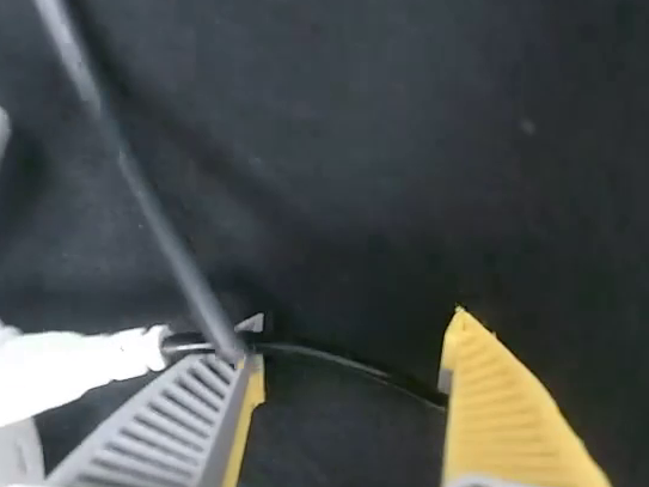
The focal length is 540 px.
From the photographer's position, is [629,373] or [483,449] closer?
[483,449]

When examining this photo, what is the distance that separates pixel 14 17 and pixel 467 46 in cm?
8.6

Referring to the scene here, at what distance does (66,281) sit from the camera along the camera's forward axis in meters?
0.113

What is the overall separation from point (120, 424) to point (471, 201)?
0.081 m

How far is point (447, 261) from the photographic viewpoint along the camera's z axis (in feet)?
0.395

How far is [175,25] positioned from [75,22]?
18 mm

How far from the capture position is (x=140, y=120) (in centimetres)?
10.6

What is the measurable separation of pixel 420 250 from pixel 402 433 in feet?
0.149

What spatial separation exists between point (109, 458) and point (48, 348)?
0.029m

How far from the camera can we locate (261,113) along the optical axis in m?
0.108

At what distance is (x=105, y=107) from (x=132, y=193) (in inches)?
0.68

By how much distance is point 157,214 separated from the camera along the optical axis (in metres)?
0.110

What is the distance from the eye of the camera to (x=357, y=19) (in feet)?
0.346

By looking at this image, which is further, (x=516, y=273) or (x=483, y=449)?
(x=516, y=273)

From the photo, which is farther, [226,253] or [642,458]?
[642,458]

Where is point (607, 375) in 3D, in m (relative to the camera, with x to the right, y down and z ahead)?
(0.067, 0.031, 0.132)

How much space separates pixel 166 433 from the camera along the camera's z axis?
0.291ft

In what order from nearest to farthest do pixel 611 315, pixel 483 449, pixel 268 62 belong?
1. pixel 483 449
2. pixel 268 62
3. pixel 611 315

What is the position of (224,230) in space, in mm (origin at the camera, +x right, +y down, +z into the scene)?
(-21, -3, 113)

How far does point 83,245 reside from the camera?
0.112m

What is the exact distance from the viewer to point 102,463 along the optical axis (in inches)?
3.21

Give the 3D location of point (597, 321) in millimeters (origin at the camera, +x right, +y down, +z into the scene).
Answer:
(62, 18, 128)

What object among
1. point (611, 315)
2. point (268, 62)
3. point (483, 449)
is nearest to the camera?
point (483, 449)
